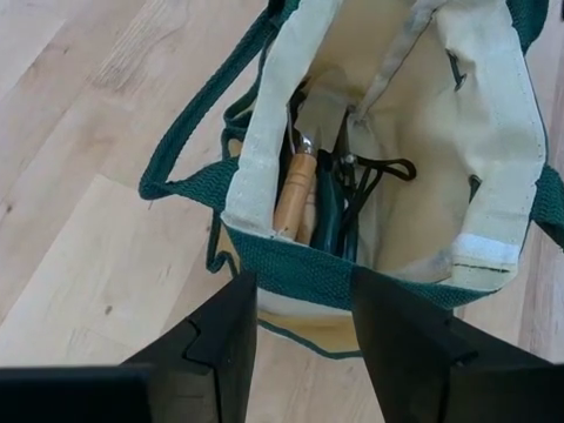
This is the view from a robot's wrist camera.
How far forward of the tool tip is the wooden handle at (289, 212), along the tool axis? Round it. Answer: 5 in
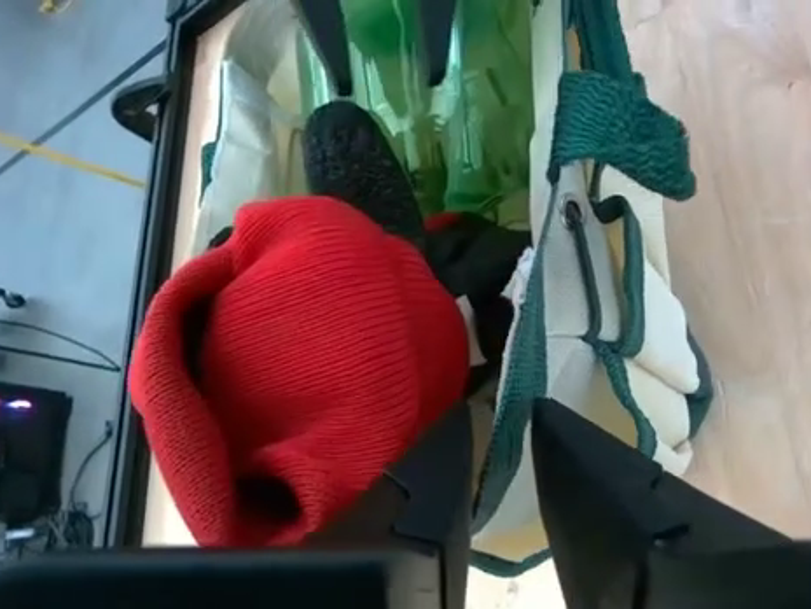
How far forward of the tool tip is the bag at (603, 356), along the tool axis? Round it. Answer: 1 in
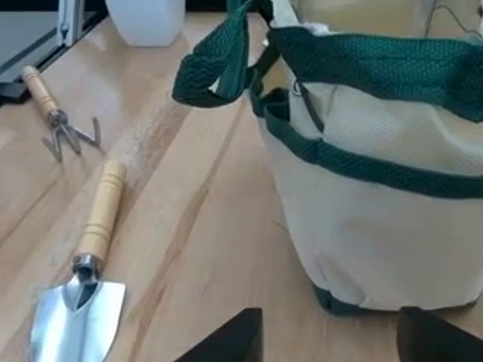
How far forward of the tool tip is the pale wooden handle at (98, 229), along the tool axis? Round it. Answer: 7 in
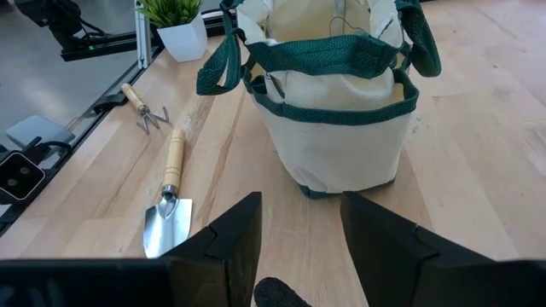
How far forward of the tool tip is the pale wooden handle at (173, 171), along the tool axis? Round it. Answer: 7 in
